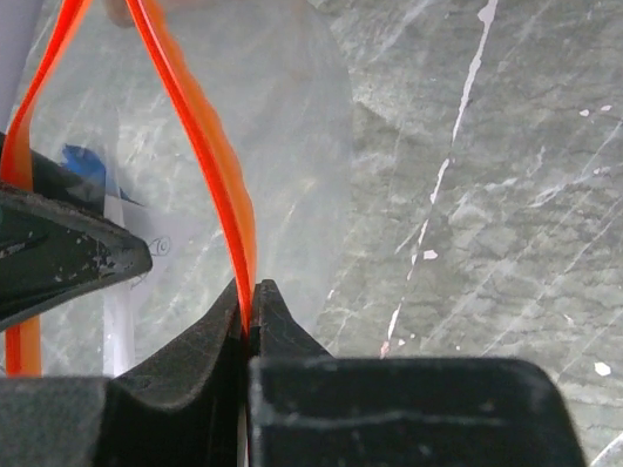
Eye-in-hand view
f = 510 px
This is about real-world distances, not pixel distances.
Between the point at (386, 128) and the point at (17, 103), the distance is 45.6 cm.
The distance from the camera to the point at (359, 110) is 37.0 cm.
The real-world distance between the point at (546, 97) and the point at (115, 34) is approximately 40.5 cm.
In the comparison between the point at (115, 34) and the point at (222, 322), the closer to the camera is the point at (222, 322).
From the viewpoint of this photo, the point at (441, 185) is 33.9 cm away.
